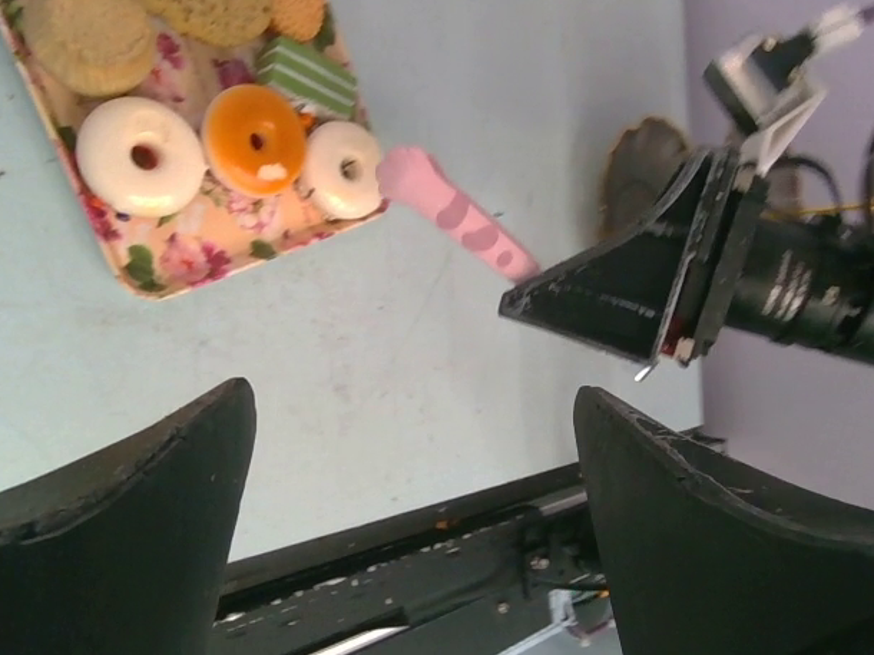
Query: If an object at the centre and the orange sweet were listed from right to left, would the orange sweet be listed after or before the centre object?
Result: After
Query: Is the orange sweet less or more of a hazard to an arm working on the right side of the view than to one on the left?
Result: Less
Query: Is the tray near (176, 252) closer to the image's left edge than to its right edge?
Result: Yes
